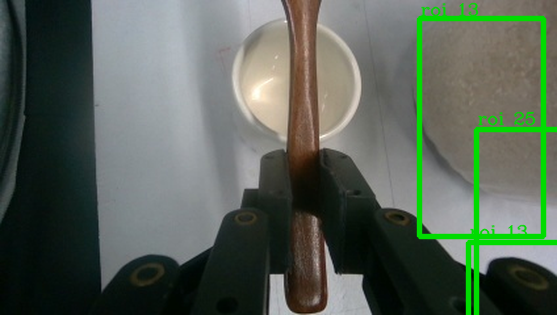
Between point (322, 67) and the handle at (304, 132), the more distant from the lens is point (322, 67).
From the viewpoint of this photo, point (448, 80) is 16.7 cm away.
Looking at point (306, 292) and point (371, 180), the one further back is point (371, 180).
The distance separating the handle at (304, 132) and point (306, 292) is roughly 5.3 cm.
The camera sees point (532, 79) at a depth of 12.0 cm.
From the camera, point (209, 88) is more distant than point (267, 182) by 11.8 cm.
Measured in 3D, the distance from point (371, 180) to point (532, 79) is 11.0 cm.
